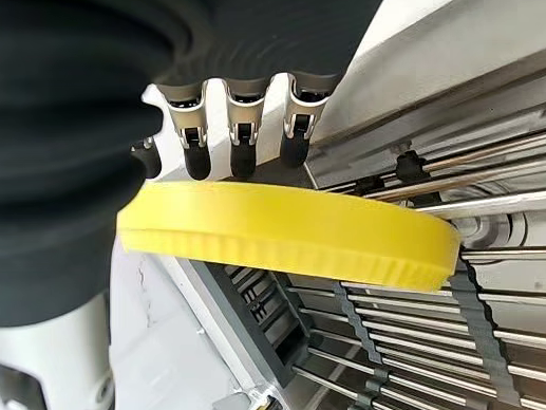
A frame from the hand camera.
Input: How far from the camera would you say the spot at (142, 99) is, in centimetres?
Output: ~6.2 cm
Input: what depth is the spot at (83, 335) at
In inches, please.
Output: ~2.7 in
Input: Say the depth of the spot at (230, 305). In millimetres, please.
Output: ~372 mm
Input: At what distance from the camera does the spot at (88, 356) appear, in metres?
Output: ~0.070 m
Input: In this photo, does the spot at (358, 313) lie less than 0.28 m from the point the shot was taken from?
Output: Nope
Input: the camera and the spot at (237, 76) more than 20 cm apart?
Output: Nope
